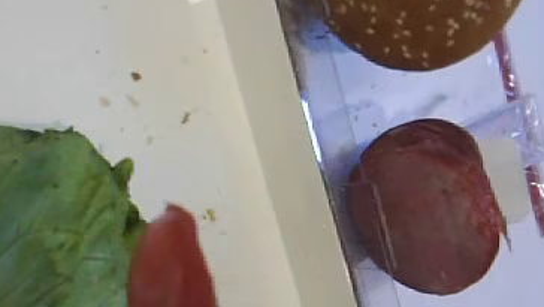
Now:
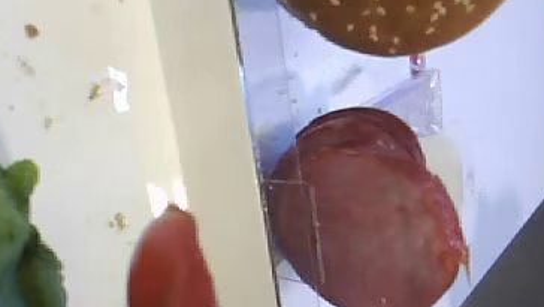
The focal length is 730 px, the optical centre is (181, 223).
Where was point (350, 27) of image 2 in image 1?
[387, 50]
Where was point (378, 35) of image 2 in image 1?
[410, 52]
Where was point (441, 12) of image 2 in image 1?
[455, 27]
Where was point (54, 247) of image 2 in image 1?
hidden
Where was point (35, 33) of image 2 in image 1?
[138, 78]
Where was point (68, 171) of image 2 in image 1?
[166, 175]
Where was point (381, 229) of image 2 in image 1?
[432, 212]
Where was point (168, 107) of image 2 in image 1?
[249, 128]
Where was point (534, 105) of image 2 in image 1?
out of view
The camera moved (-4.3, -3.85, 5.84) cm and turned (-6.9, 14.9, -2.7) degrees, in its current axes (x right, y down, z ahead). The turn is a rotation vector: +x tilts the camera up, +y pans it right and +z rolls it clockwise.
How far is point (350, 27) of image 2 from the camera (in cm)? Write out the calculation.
Match in image 1: (387, 50)
Lens distortion: small
Without the rotation = (387, 50) rotated by (6.9, -14.9, 2.7) degrees = (205, -32)
Shift in x = 205 − 350 = -145 px
Pixels from centre = 205 − 181 = 24 px
Depth = (focal length × move right − pixels from centre × move ahead) ÷ shift = (730 × (-4.3) − 24 × 5.84) ÷ (-145) = (-3139 − 140.16) ÷ (-145) = -3279.16 ÷ (-145) = 22.6 cm
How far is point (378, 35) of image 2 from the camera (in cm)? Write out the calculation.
Match in image 1: (410, 52)
Lens distortion: small
Without the rotation = (410, 52) rotated by (6.9, -14.9, 2.7) degrees = (227, -27)
Shift in x = 227 − 378 = -151 px
Pixels from centre = 227 − 181 = 46 px
Depth = (focal length × move right − pixels from centre × move ahead) ÷ shift = (730 × (-4.3) − 46 × 5.84) ÷ (-151) = (-3139 − 268.64) ÷ (-151) = -3407.64 ÷ (-151) = 22.6 cm
